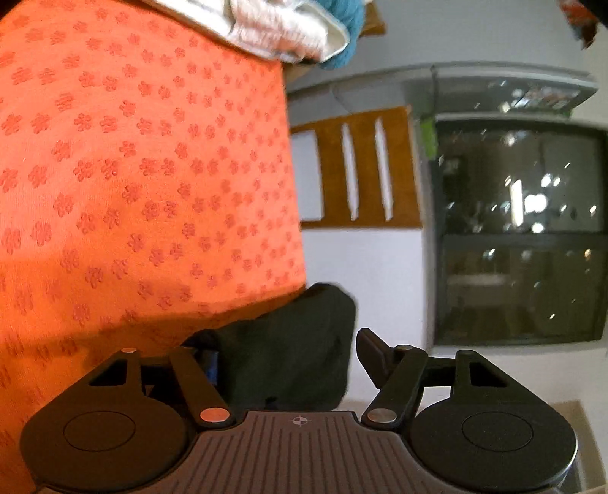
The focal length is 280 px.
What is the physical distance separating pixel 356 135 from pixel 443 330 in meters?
1.389

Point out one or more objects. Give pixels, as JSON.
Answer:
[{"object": "black garment", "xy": [289, 353]}]

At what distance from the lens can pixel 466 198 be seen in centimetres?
144.5

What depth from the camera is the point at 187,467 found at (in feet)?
0.133

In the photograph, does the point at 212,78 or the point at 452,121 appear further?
the point at 452,121

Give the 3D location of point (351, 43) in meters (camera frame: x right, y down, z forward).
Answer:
(0.065, -0.290, 0.287)

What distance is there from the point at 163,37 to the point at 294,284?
0.924 ft

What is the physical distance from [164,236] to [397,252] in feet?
5.053

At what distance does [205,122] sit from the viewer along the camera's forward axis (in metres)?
0.196

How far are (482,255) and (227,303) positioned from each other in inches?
67.42

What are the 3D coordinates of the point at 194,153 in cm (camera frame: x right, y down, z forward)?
(-7.8, -8.2, 18.9)

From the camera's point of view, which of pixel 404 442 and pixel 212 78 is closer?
pixel 404 442

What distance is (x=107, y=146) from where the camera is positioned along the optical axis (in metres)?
0.126

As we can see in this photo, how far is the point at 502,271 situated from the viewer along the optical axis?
1451 millimetres

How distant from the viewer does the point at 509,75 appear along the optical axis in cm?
64.4

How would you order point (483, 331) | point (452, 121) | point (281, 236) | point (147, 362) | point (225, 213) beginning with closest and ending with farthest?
1. point (147, 362)
2. point (225, 213)
3. point (281, 236)
4. point (452, 121)
5. point (483, 331)

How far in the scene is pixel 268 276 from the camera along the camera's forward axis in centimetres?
28.0

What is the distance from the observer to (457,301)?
1.607 m
